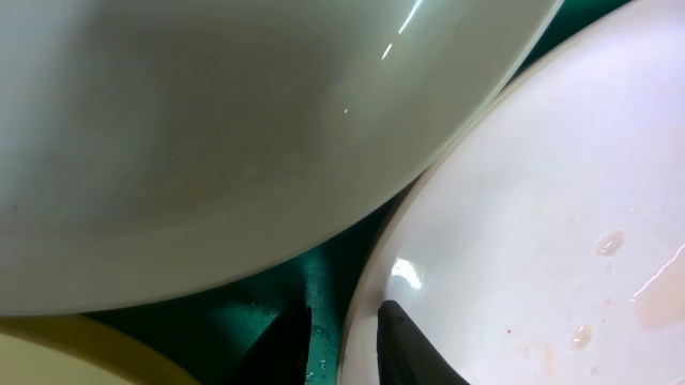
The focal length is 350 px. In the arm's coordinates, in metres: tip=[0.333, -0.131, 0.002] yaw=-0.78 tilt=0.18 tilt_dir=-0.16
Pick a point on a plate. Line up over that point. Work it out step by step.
Plate: pixel (527, 261)
Spot straight below the gripper: (339, 307)
Error right in the image ~ 0.061 m
Error up in the image ~ 0.007 m
Image right, in the arm's axes = (cos(yaw), sin(yaw)) = (cos(-0.78), sin(-0.78)) = (0.711, -0.703)
Image up, in the arm's axes = (-sin(yaw), cos(yaw)) = (0.703, 0.711)
Move = error right * image right + error up * image up = 0.061 * (0.711, -0.703) + 0.007 * (0.703, 0.711) = (0.048, -0.038) m
Target = tip + move = (0.333, -0.131) + (0.048, -0.038) = (0.381, -0.169) m
Distance to move = sqrt(0.048**2 + (-0.038)**2) = 0.061 m
Lined up before moving (within 0.02 m)? 0.061 >= 0.02, so no
